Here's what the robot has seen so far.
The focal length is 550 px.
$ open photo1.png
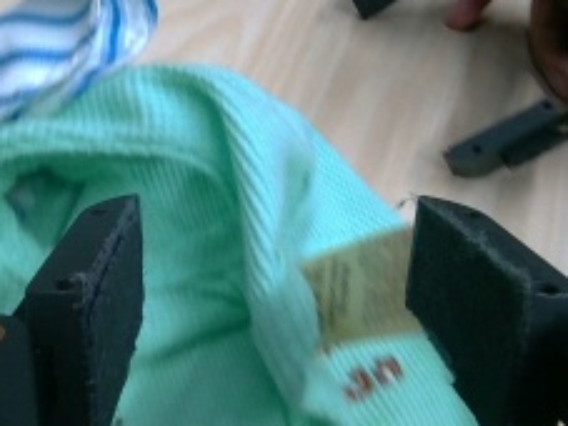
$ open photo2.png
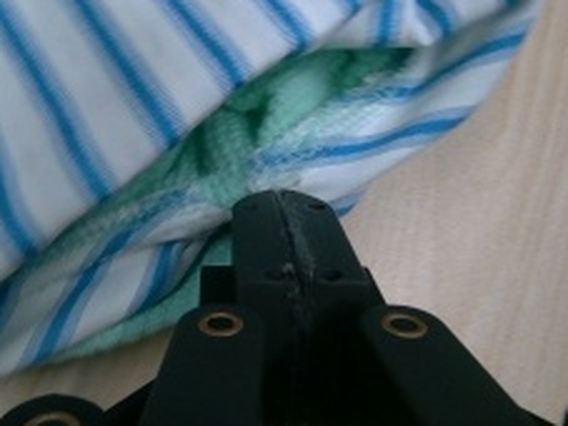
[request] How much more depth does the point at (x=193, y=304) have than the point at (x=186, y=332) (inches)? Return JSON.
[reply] {"answer_in": 1.0}
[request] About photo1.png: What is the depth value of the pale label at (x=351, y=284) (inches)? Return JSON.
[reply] {"answer_in": 5.5}
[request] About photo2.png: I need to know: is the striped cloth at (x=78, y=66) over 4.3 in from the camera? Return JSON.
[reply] {"answer": false}
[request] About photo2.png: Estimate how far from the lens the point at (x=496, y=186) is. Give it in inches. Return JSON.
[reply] {"answer_in": 5.7}
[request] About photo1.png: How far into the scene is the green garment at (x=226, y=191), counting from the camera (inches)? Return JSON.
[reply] {"answer_in": 6.3}
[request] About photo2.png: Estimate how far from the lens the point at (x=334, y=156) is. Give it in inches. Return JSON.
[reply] {"answer_in": 4.1}
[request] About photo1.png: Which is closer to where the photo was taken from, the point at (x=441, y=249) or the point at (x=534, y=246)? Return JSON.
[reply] {"answer": "point at (x=441, y=249)"}
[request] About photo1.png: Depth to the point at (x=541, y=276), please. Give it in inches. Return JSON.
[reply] {"answer_in": 3.0}
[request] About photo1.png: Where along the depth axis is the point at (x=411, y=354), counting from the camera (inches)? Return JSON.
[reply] {"answer_in": 7.1}
